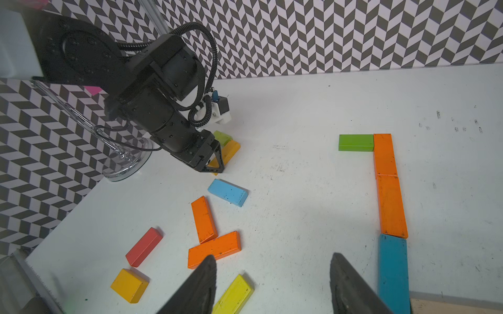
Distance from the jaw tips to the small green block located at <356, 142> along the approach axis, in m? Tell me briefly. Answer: Looks like 0.247 m.
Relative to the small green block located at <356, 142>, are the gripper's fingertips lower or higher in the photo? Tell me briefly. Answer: The gripper's fingertips are lower in the photo.
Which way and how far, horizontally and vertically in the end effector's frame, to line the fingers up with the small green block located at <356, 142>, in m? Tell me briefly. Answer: You'd move 0.169 m right and 0.026 m down.
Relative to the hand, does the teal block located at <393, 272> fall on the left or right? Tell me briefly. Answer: Right, judging by the image.
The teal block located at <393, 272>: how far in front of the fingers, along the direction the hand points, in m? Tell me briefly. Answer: About 0.071 m along the axis.
